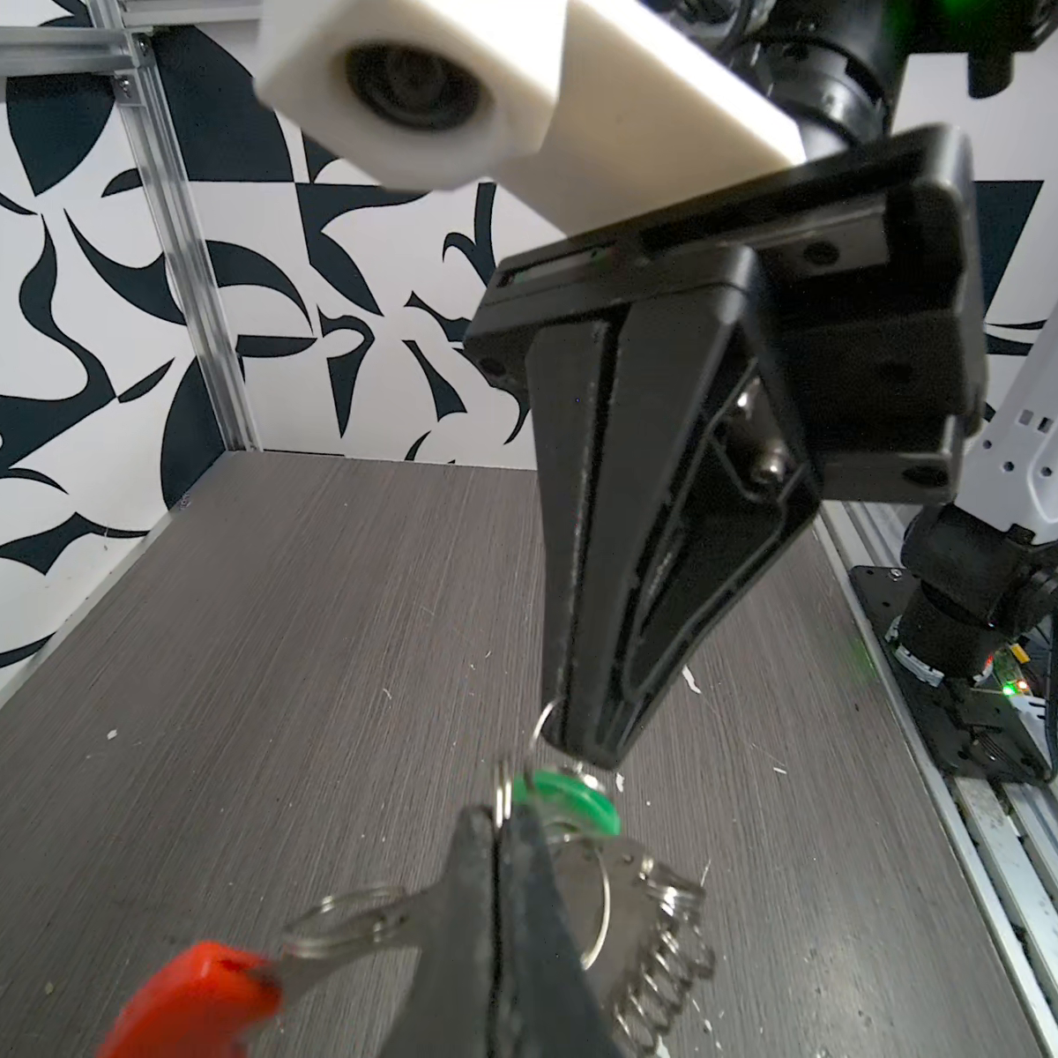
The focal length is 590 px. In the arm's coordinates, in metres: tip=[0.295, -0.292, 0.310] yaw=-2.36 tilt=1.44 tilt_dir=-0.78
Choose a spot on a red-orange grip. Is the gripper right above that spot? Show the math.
Red-orange grip: pixel (198, 1004)
Spot straight below the gripper: (488, 847)
Error right in the picture ≈ -0.052 m
Error up in the picture ≈ -0.009 m
Picture right, in the arm's axes = (cos(yaw), sin(yaw)) = (cos(-2.36), sin(-2.36)) = (-0.710, -0.704)
Picture up, in the arm's axes = (-sin(yaw), cos(yaw)) = (0.704, -0.710)
Move = error right × picture right + error up × picture up = -0.052 × (-0.710, -0.704) + (-0.009) × (0.704, -0.710) = (0.031, 0.043) m
Target = tip + move = (0.295, -0.292) + (0.031, 0.043) = (0.326, -0.249) m
Distance to move = √(0.031² + 0.043²) = 0.053 m
Lined up (within 0.02 m)? 0.053 ≥ 0.02, so no
